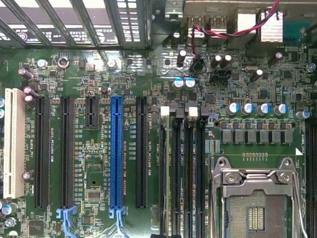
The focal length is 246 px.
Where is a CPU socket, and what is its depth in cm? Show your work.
Position in the image: (255, 215)
Edge pixels: (209, 217), (302, 218)
Size in pixels = √((302 - 209)² + (218 - 217)²) = 93 px
Actual size ≈ 7.9 cm
Distance = focal length × actual size / size in pixels = 246 × 7.9 / 93 = 20.9 cm
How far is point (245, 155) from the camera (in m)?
0.210
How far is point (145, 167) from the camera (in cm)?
20.8
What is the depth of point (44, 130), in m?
0.205
